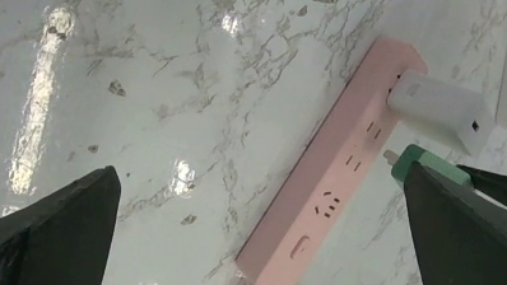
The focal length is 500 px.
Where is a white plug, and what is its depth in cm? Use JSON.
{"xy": [452, 113], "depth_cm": 32.4}
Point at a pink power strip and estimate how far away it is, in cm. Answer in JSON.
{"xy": [328, 174], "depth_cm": 34.6}
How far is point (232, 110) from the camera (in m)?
0.306
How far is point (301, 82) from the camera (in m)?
0.336
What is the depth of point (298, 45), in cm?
32.2
